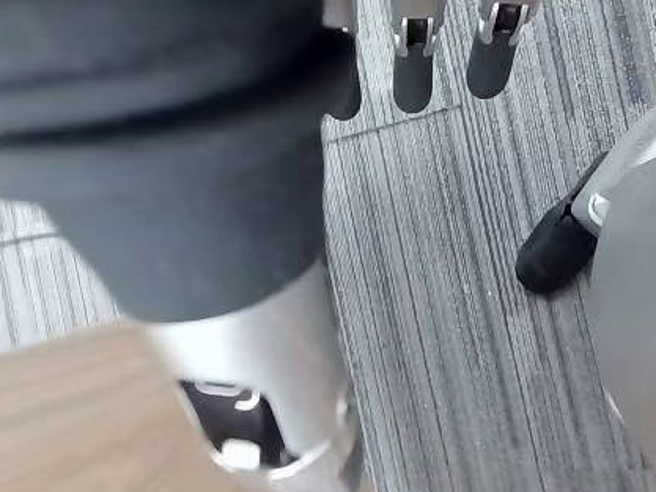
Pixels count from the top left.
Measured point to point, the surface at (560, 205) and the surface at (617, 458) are 0.301 m apart.
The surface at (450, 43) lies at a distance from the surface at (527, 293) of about 0.326 m.
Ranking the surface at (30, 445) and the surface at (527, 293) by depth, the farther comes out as the surface at (527, 293).
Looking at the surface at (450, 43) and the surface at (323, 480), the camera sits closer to the surface at (323, 480).
